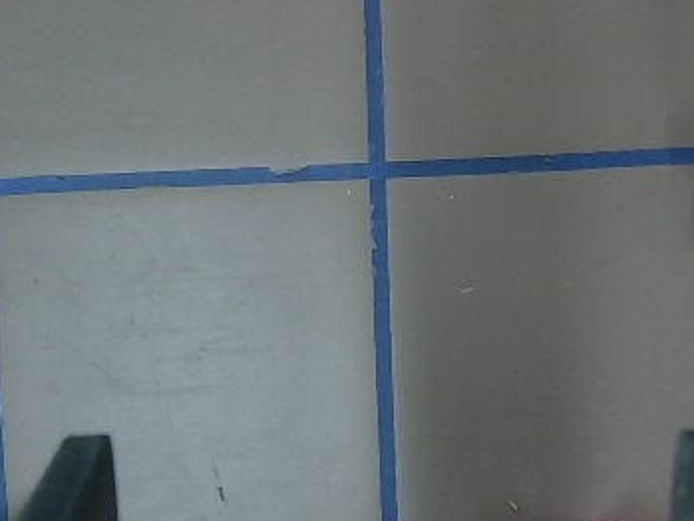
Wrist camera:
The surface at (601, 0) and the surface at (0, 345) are 16 inches apart.
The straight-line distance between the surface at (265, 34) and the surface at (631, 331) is 11 inches.
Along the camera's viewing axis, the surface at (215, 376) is 22 inches out.
